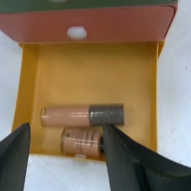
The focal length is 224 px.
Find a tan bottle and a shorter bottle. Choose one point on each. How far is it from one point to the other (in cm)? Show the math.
Tan bottle: pixel (66, 116), depth ≈ 31.2 cm
Shorter bottle: pixel (80, 140), depth ≈ 29.2 cm
Gap across the image ≈ 3.5 cm
Depth gap = 31.2 - 29.2 = 2.0 cm
Straight-line distance = √(gap across the image² + depth gap²) = √(3.5² + 2.0²) = 4.0 cm
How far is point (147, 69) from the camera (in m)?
0.318
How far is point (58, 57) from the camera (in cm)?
35.7
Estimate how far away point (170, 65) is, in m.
0.312
